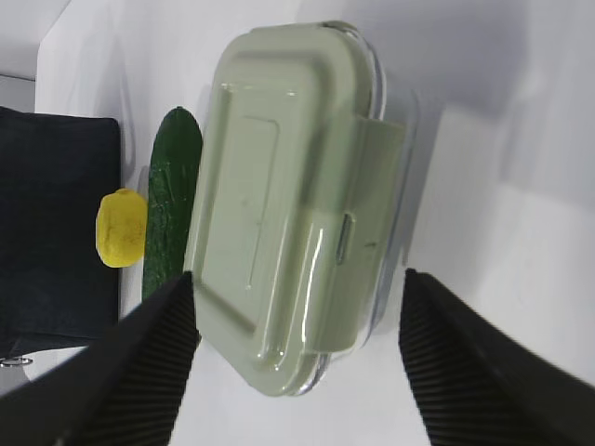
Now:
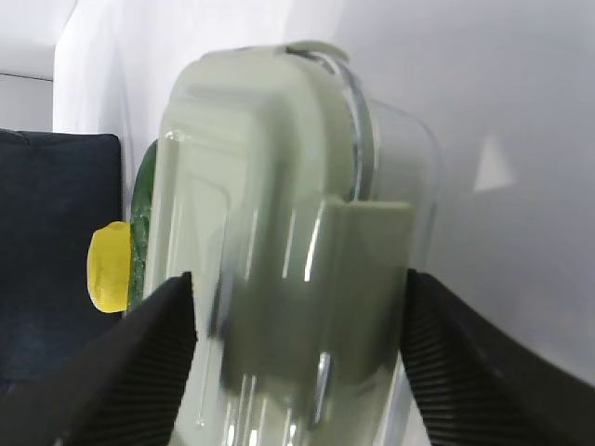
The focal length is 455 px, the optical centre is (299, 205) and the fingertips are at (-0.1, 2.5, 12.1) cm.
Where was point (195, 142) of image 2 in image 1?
[247, 90]
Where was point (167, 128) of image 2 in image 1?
[220, 82]
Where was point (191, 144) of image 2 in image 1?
[243, 92]
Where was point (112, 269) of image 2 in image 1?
[121, 227]
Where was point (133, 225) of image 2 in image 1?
[151, 179]
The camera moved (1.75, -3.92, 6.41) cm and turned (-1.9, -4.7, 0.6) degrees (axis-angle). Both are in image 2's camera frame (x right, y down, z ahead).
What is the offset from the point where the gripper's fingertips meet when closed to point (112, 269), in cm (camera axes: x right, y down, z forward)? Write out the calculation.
Match in image 1: (121, 227)
Lens distortion: small
Without the rotation = (121, 227) rotated by (1.9, 4.7, -0.6) degrees = (163, 213)
Parallax in y = 213 - 269 = -56 px
Pixels from centre = 213 - 205 = 8 px
Depth = (focal length × move down - pixels from centre × move ahead) / parallax = (455 × (-3.92) - 8 × 6.41) / (-56) = (-1783.6 - 51.28) / (-56) = -1834.88 / (-56) = 32.8 cm
Right of the camera = (x - centre x) × depth / focal length = (112 - 299) × 32.8 / 455 = -13.5 cm
Down from the camera = (y - centre y) × depth / focal length = (269 - 205) × 32.8 / 455 = 4.6 cm
Offset = (right, down, depth) - fingertips = (-13.5, 4.6, 32.8) - (-0.1, 2.5, 12.1) = (-13.4, 2.1, 20.7) cm
Between the fingers? no
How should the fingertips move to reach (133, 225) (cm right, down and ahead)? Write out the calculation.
Match in image 1: (151, 179)
Lens distortion: small
Without the rotation = (151, 179) rotated by (1.9, 4.7, -0.6) degrees = (191, 166)
Parallax in y = 166 - 225 = -59 px
Pixels from centre = 166 - 205 = -39 px
Depth = (focal length × move down - pixels from centre × move ahead) / parallax = (455 × (-3.92) - (-39) × 6.41) / (-59) = (-1783.6 - (-249.99)) / (-59) = -1533.61 / (-59) = 26.0 cm
Right of the camera = (x - centre x) × depth / focal length = (133 - 299) × 26.0 / 455 = -9.5 cm
Down from the camera = (y - centre y) × depth / focal length = (225 - 205) × 26.0 / 455 = 1.1 cm
Offset = (right, down, depth) - fingertips = (-9.5, 1.1, 26.0) - (-0.1, 2.5, 12.1) = (-9.4, -1.4, 13.9) cm
Between the fingers? no
